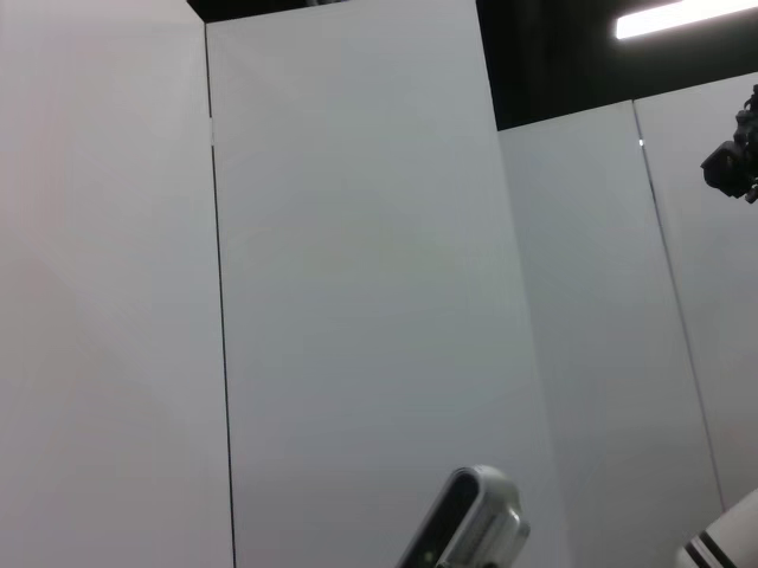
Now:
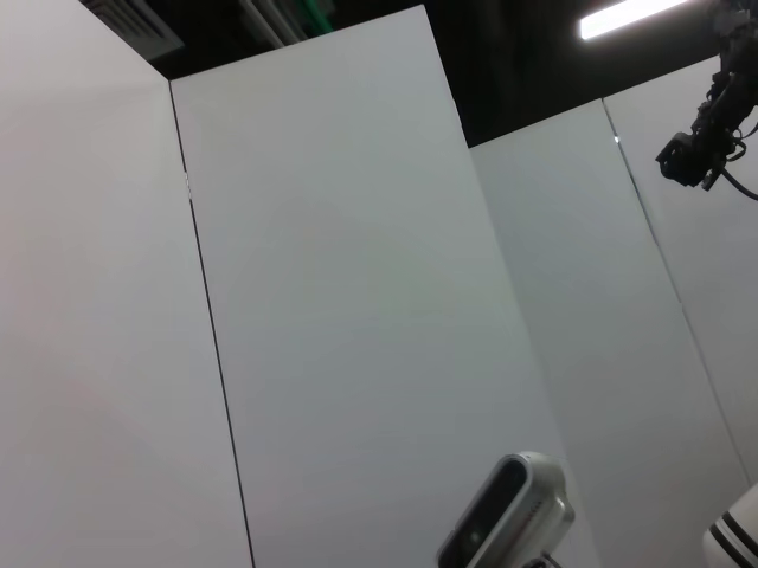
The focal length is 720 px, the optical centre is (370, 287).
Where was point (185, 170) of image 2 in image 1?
[210, 116]
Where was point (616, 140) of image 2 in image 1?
[640, 143]
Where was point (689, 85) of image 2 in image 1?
[725, 97]
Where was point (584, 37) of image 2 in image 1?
[619, 36]
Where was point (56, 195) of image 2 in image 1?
[84, 123]
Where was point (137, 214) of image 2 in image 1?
[160, 153]
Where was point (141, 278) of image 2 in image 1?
[157, 218]
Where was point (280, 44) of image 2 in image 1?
[314, 2]
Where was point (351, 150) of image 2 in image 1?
[379, 118]
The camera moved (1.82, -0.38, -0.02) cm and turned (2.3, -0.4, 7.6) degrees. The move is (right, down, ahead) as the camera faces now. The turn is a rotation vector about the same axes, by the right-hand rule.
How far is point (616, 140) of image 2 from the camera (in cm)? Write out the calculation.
Match in image 1: (640, 143)
Lens distortion: small
Corrected for the turn = (640, 143) rotated by (-2.3, 0.4, -7.6) degrees = (624, 138)
Parallax in x = 624 - 616 = 8 px, too small to triangulate
Estimated depth ~ 151.9 cm
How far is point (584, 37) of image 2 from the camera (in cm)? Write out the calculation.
Match in image 1: (619, 36)
Lens distortion: small
Corrected for the turn = (619, 36) rotated by (-2.3, 0.4, -7.6) degrees = (588, 37)
Parallax in x = 588 - 584 = 4 px, too small to triangulate
Estimated depth ~ 390.8 cm
